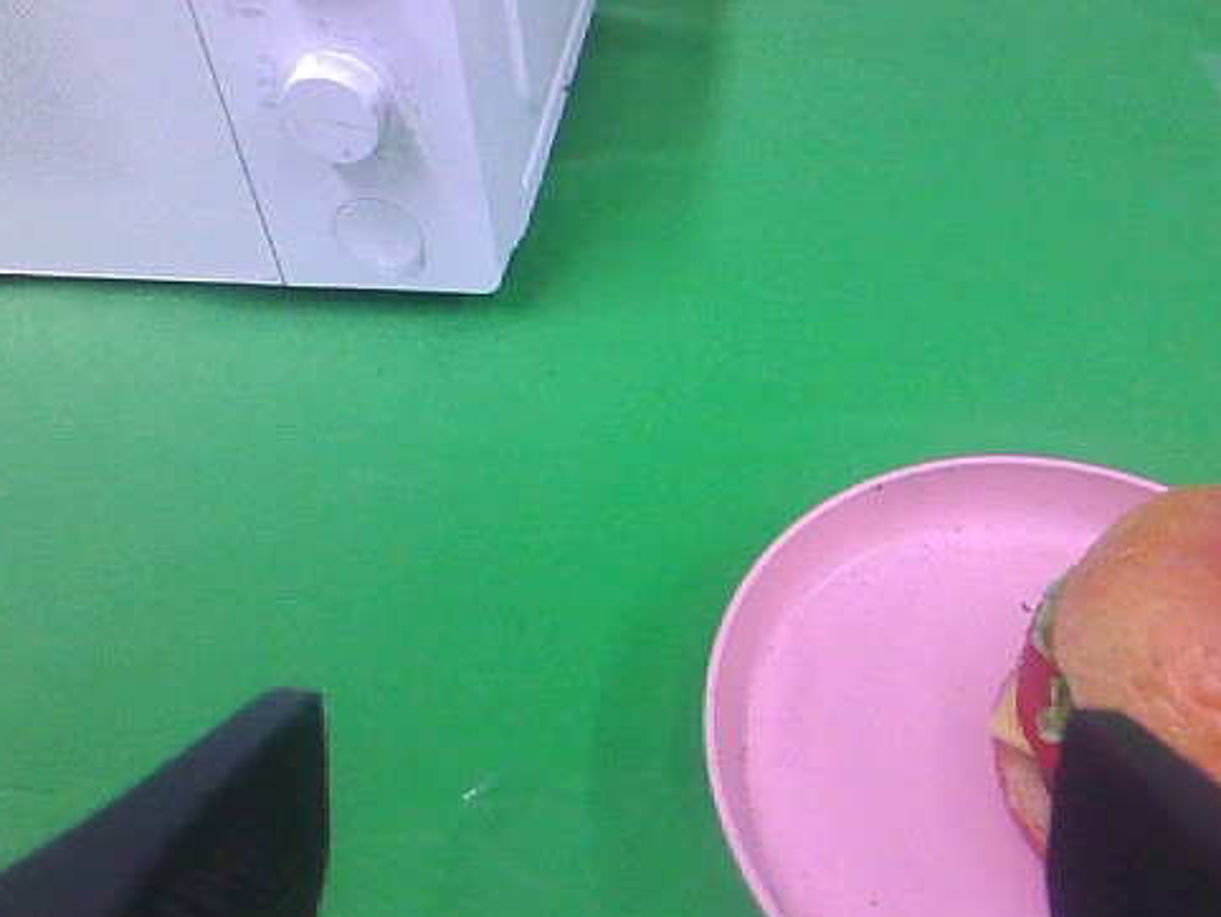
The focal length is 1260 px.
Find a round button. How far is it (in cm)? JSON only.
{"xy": [333, 97], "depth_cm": 44.5}
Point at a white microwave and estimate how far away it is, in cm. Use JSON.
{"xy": [153, 87], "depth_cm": 46.6}
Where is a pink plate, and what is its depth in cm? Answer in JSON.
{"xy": [867, 644], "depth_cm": 42.0}
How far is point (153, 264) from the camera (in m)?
0.528
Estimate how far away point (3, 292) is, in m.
0.555
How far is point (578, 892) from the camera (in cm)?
36.9
